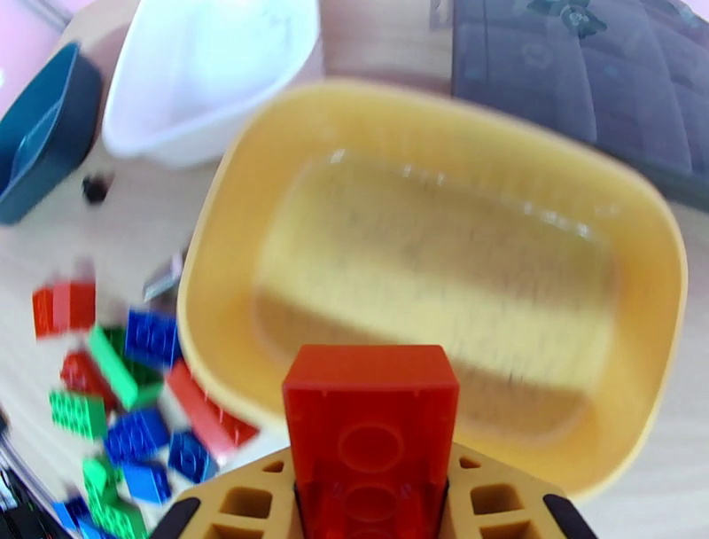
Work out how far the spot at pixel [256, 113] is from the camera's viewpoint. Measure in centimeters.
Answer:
Estimated at 16.9 centimetres.
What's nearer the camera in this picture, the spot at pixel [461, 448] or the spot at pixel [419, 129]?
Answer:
Should be the spot at pixel [461, 448].
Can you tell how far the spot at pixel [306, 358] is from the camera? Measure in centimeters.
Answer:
Depth: 7.2 centimetres.
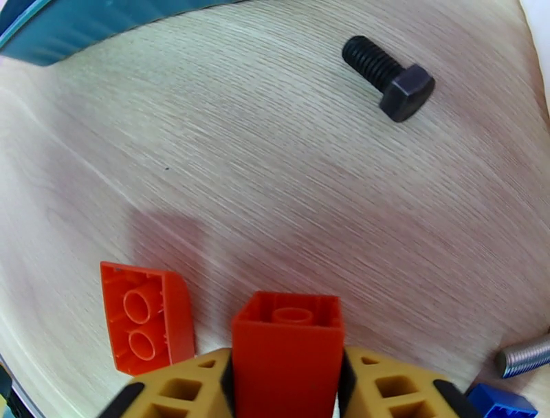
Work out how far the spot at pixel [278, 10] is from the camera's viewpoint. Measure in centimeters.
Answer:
Estimated at 10.2 centimetres.
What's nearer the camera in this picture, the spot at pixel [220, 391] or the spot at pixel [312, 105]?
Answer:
Should be the spot at pixel [220, 391].
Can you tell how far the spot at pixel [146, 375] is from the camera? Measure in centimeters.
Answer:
Depth: 6.5 centimetres.
